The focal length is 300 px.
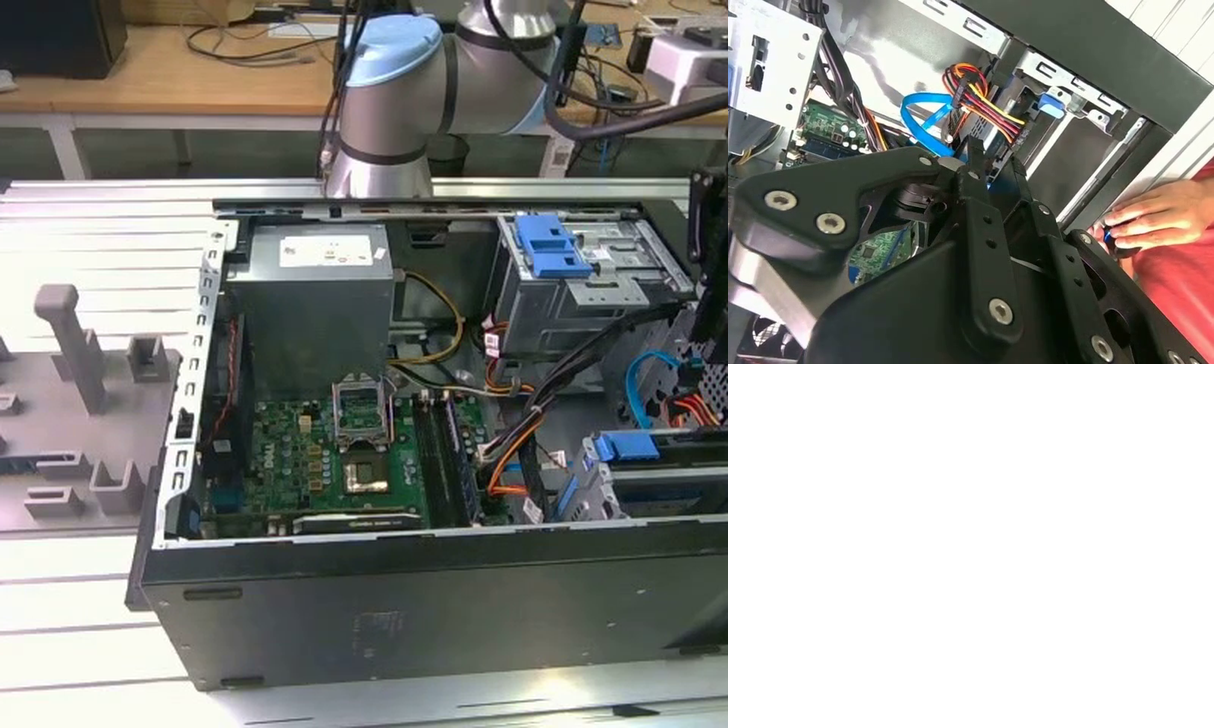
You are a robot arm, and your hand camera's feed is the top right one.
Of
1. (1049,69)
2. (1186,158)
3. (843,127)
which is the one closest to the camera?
(1049,69)

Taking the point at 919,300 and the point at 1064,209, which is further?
the point at 1064,209

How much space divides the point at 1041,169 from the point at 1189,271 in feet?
1.642

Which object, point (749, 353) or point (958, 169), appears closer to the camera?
point (958, 169)

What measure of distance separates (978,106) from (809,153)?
0.711ft

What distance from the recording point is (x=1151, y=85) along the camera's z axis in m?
0.180

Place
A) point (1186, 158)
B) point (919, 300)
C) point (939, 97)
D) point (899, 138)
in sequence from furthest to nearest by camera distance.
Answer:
point (1186, 158) > point (899, 138) > point (939, 97) > point (919, 300)

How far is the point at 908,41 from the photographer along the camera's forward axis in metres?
0.307

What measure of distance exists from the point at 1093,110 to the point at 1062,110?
25 mm

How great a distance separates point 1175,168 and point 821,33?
495 mm

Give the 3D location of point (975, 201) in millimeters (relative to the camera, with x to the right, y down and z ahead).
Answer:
(2, 7, 100)

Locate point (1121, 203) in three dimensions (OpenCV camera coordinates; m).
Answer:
(0.239, 0.036, 0.472)

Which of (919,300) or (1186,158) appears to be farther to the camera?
(1186,158)

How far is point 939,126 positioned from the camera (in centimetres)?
34.4

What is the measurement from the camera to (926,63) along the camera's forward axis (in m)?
0.322

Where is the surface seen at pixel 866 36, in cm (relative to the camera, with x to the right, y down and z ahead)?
(-10.4, -14.3, 29.8)

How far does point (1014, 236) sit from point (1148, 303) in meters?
0.051

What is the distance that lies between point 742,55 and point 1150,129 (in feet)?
0.796

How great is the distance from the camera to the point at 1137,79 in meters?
0.176

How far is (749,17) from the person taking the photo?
0.143 metres

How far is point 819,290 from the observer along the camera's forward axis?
66 mm

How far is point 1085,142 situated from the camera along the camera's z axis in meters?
0.263

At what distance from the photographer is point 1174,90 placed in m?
0.184
